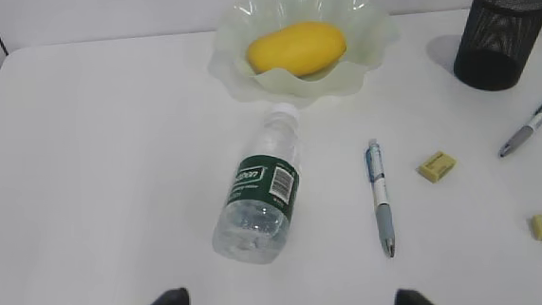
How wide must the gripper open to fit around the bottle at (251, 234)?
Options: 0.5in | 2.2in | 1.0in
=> 2.2in
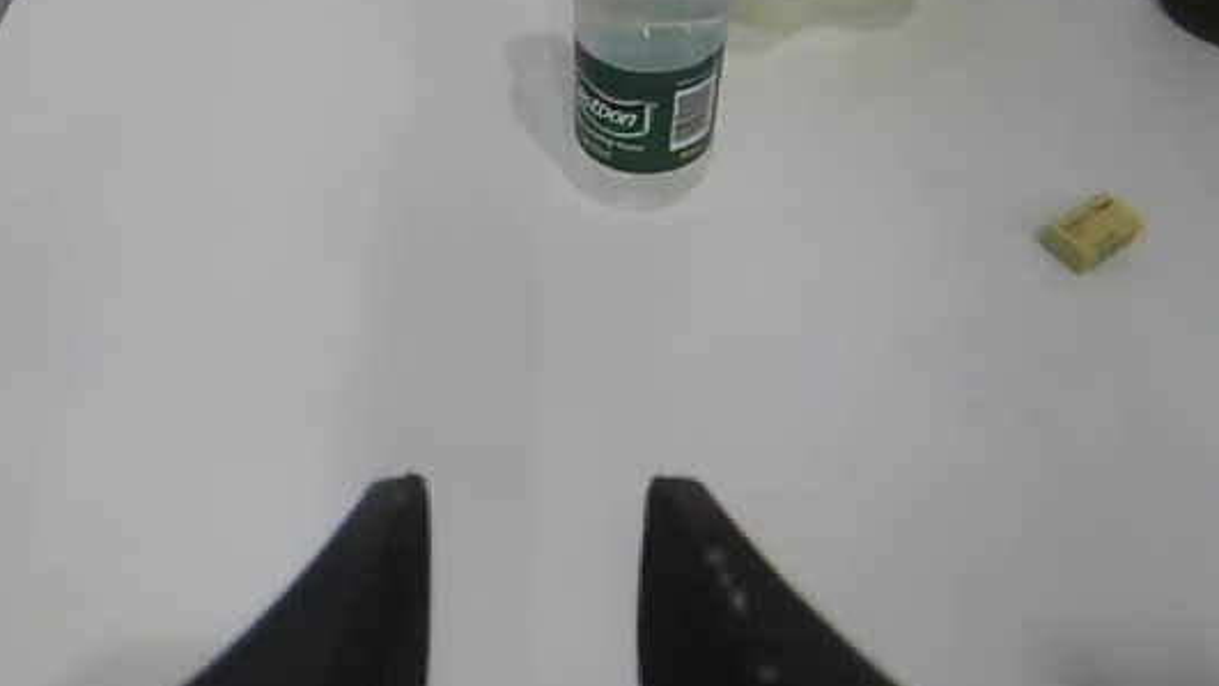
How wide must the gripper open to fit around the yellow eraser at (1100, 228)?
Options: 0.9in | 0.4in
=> 0.9in
